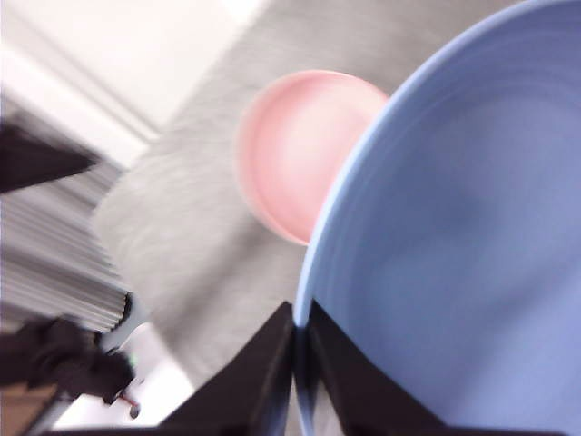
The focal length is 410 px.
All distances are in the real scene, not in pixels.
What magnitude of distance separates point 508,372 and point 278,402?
146mm

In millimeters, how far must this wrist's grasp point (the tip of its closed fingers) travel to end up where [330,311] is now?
35

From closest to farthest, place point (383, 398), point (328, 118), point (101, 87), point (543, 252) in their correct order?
point (383, 398) < point (543, 252) < point (328, 118) < point (101, 87)

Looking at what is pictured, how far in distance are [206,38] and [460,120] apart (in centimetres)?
156.6

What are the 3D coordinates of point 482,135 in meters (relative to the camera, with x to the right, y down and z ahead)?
(0.075, -0.033, 0.167)

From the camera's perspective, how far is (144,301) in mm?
637

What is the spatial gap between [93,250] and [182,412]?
1.76 m

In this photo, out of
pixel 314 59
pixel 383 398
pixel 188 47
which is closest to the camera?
pixel 383 398

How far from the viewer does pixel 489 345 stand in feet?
0.62

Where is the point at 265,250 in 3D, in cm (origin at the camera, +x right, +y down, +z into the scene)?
(-4.5, 4.6, 56.5)

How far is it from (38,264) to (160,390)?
1.26 m

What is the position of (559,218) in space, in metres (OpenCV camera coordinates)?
(0.118, 0.001, 0.185)

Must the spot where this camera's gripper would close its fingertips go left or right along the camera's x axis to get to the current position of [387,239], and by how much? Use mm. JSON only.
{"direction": "right", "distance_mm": 36}

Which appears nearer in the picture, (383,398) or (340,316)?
(383,398)

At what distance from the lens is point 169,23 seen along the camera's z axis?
144.3 cm

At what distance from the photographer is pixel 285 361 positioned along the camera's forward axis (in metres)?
0.10

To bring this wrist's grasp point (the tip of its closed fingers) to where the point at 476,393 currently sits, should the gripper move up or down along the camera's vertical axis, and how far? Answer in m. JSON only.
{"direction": "down", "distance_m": 0.050}

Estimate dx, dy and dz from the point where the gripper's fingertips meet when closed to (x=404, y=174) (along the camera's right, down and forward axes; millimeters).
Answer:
(41, -46, 38)

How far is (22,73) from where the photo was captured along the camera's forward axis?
49.76 inches

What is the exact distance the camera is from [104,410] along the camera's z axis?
0.56 meters

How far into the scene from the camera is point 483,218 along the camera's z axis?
0.18 m

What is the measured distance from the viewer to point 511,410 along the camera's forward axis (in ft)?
0.61

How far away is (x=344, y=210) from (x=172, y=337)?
496 millimetres

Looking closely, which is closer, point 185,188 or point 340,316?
point 340,316

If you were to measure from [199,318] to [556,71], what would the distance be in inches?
20.06

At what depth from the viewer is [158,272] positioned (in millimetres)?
653

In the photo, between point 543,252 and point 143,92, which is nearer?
point 543,252
